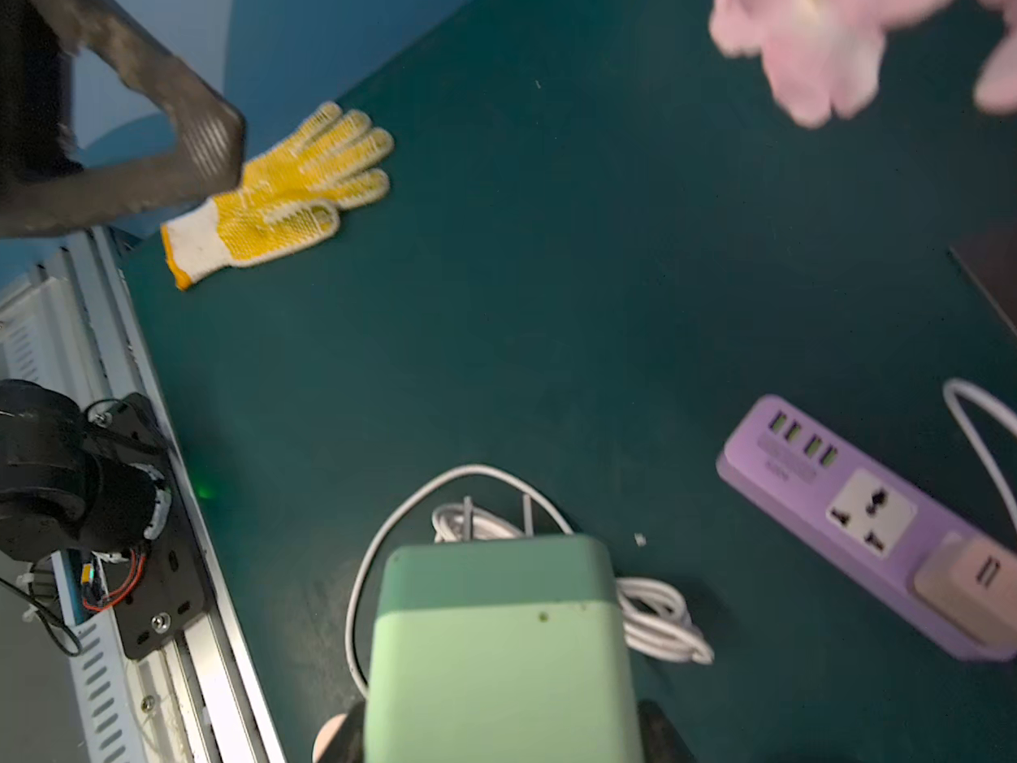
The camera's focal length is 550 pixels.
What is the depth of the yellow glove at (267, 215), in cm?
51.6
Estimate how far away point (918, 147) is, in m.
0.403
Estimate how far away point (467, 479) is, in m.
0.393
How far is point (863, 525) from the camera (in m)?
0.301
